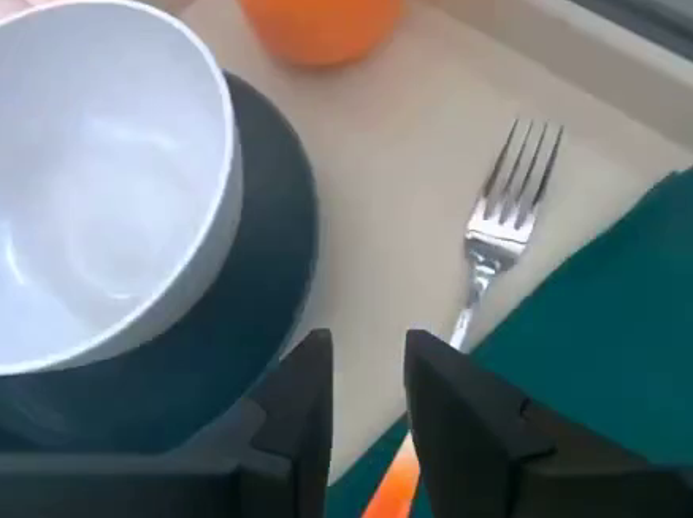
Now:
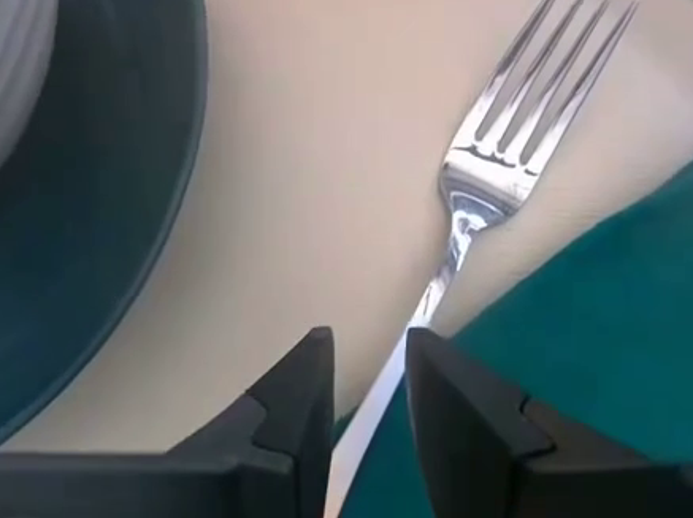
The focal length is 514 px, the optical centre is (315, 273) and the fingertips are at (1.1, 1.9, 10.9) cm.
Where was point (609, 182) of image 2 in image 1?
[576, 235]
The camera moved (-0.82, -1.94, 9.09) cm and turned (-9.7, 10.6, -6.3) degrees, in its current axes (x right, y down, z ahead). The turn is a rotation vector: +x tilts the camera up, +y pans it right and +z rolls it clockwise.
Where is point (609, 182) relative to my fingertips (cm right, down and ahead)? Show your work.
Match in image 1: (576, 235)
Lens distortion: small
Without the rotation = (576, 235) rotated by (9.7, -10.6, 6.3) degrees = (477, 174)
Disparity in x = 477 - 609 = -132 px
Pixels from centre = 477 - 315 = 162 px
Depth = (focal length * move right - pixels from centre * move ahead) / disparity = (514 * (-0.82) - 162 * 9.09) / (-132) = (-421.48 - 1472.58) / (-132) = -1894.06 / (-132) = 14.3 cm
Right of the camera = (x - centre x) * depth / focal length = (609 - 315) * 14.3 / 514 = 8.2 cm
Down from the camera = (y - centre y) * depth / focal length = (182 - 273) * 14.3 / 514 = -2.5 cm
From the fingertips = (right, down, depth) - fingertips = (8.2, -2.5, 14.3) - (1.1, 1.9, 10.9) = (7.1, -4.4, 3.4) cm
If I closed now, would that point be between the fingertips? no
